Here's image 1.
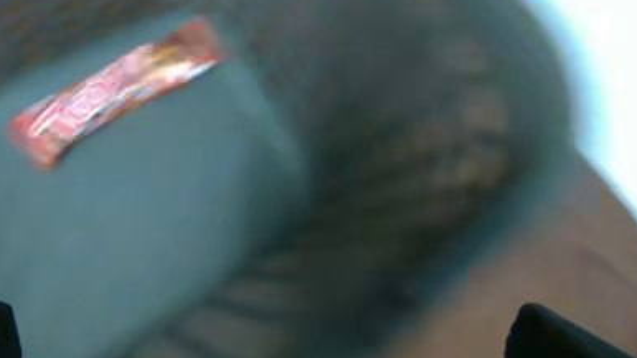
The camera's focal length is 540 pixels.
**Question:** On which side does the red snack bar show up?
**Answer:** left

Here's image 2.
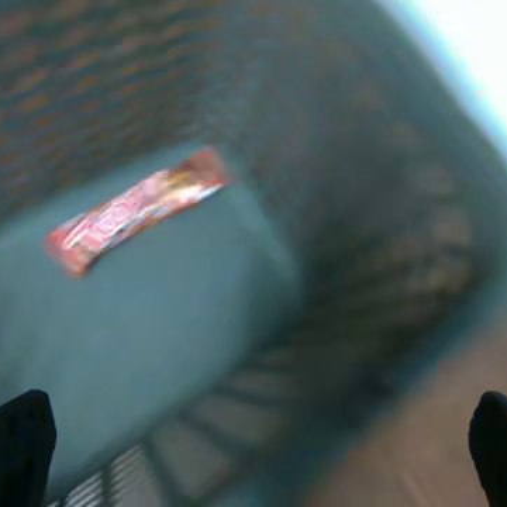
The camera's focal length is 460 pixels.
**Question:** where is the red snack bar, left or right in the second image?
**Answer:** left

